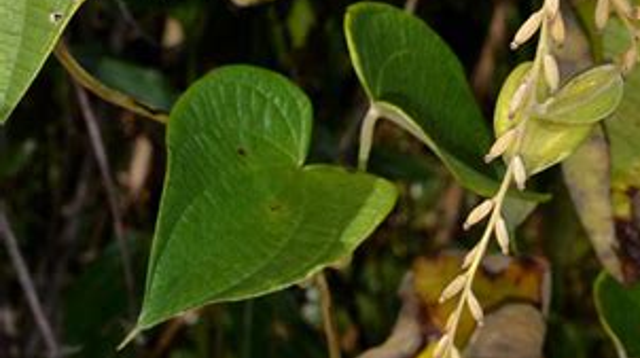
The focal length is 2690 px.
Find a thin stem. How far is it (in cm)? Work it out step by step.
Location: (104, 87)
Edges: (54, 54), (166, 121)
Size in the image = sqrt((166 - 54)^2 + (121 - 54)^2) = 131 px
Real size ≈ 2.6 cm
Depth = focal length * real size / size in the image = 2690 * 2.6 / 131 = 53.4 cm
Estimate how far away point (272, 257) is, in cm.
49.3
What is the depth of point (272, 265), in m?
0.491
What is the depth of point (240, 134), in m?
0.523
